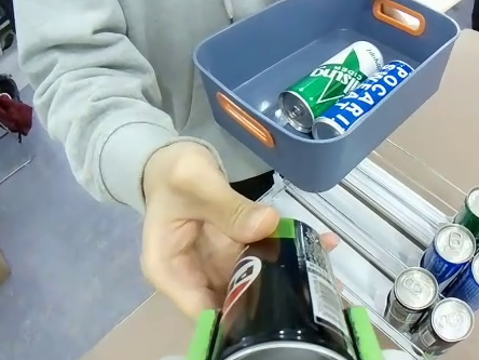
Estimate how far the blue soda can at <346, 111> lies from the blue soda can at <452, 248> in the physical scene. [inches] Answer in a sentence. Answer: The real-world distance between the blue soda can at <452, 248> and the blue soda can at <346, 111> is approximately 8.1 inches.
